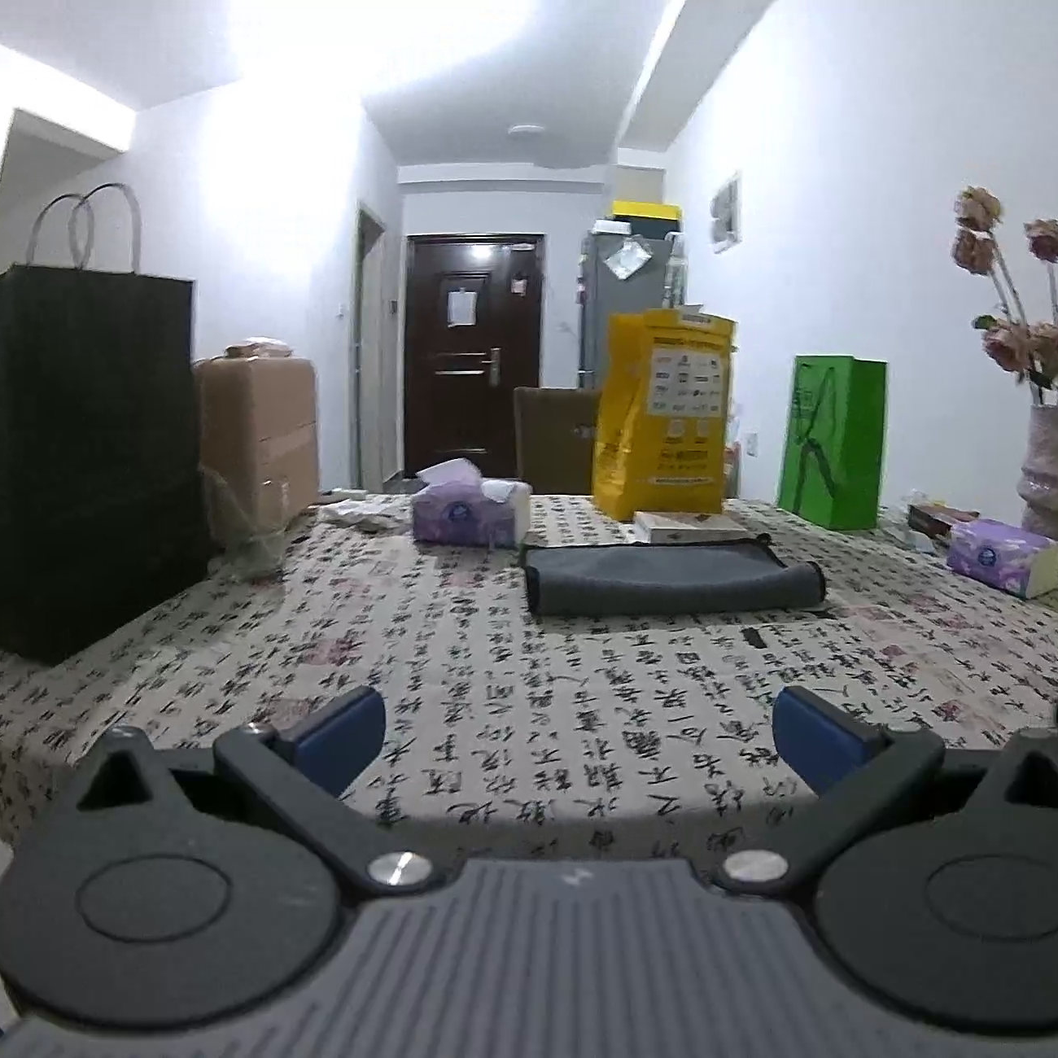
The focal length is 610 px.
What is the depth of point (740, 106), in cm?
205.9
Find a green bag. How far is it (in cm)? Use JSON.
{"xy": [829, 487], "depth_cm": 86.4}
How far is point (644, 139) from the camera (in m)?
3.292
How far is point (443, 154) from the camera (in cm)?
388.4
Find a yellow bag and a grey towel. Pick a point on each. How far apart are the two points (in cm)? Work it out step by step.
Yellow bag: pixel (657, 449), depth ≈ 82.5 cm
Grey towel: pixel (613, 585), depth ≈ 52.6 cm
Offset across the image ≈ 18.3 cm
Depth offset = 82.5 − 52.6 = 29.9 cm
Total distance = √(offset across the image² + depth offset²) = √(18.3² + 29.9²) = 35.1 cm
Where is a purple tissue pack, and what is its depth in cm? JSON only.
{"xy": [1015, 560], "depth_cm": 58.1}
